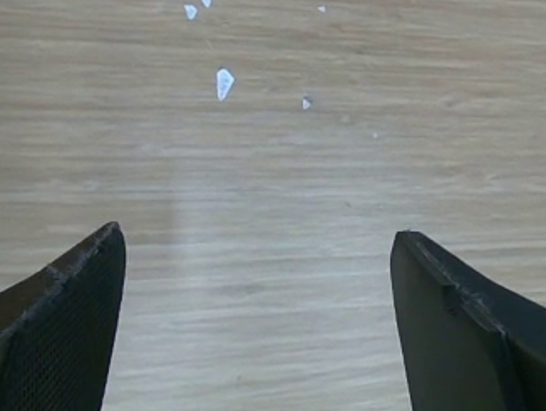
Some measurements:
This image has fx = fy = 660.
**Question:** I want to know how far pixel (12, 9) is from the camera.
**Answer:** 12.4in.

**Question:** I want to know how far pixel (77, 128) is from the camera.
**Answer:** 12.8in.

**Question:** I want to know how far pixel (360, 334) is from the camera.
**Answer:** 14.7in.

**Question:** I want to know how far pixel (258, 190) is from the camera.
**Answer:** 13.9in.

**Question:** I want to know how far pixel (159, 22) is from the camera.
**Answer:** 13.2in.

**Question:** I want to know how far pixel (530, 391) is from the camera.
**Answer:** 3.0in.

